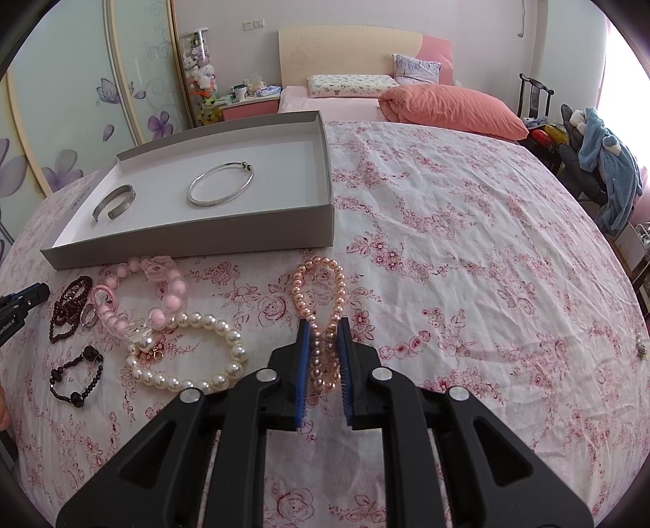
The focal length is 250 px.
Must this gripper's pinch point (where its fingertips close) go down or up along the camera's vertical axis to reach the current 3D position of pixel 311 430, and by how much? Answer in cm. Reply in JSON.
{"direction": "down", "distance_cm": 3.9}

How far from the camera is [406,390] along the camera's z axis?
6.7cm

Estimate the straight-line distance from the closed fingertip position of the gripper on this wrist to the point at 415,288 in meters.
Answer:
0.059

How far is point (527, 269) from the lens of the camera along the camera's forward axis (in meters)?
0.148

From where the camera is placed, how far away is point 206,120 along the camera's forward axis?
5.481 ft

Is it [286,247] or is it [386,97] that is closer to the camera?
[286,247]

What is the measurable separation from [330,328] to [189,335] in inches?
3.20

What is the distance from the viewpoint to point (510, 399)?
0.306ft

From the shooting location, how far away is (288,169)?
23.2 cm

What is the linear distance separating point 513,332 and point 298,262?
0.146 metres

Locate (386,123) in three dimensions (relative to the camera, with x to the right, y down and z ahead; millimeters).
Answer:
(94, -212, 328)

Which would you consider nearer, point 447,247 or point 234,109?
point 447,247

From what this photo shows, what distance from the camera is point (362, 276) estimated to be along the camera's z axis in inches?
5.92

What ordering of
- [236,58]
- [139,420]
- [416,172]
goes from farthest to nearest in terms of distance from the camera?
1. [236,58]
2. [416,172]
3. [139,420]

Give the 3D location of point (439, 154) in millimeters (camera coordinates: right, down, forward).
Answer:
(140, -134, 262)

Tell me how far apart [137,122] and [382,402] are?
181.0cm

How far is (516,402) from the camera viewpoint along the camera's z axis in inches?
3.58

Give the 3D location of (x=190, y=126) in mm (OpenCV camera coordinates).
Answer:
(-1212, -1238, 1780)

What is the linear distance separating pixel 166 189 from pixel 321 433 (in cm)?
26.9

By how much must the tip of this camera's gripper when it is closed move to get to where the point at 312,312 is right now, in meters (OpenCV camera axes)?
(-0.008, -0.010, 0.007)

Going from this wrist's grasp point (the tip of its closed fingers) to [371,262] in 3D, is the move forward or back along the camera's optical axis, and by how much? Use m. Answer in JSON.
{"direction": "forward", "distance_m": 0.028}

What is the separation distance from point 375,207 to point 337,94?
162.1 cm

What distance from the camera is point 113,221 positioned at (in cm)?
20.2

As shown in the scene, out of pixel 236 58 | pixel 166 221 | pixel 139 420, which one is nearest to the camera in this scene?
pixel 139 420

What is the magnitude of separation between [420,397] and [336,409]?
4.9cm

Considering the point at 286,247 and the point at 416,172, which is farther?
the point at 416,172

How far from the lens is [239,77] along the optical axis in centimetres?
158.9
